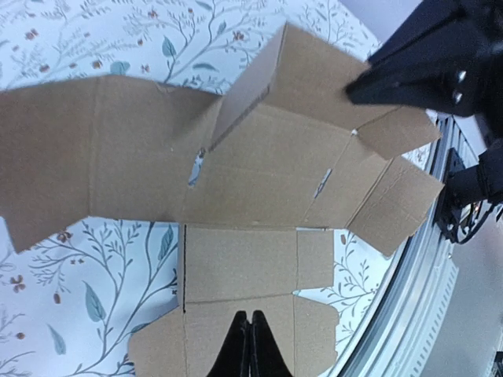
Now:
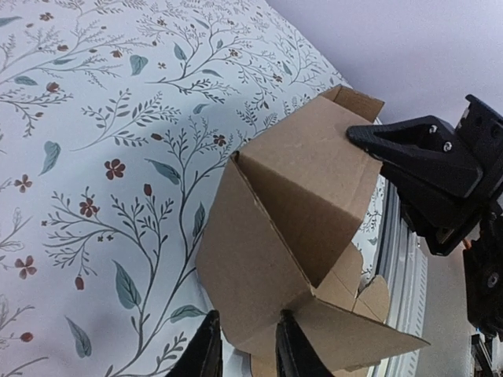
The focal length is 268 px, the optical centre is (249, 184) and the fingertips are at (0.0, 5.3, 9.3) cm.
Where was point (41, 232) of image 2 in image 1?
[27, 256]
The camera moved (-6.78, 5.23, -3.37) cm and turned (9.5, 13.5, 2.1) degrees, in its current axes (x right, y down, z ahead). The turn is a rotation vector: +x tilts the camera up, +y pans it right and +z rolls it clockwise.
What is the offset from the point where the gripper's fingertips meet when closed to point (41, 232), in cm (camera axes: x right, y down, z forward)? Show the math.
In image 1: (27, 256)
Lens distortion: too large to triangulate
Depth by eye ≈ 13.0 cm
Right of the camera ≈ -12.9 cm
Down from the camera ≈ 3.0 cm
Offset = (right, down, depth) − fingertips = (-12.9, 3.0, 13.0) − (0.0, 5.3, 9.3) = (-12.9, -2.3, 3.7) cm
Between the fingers? no
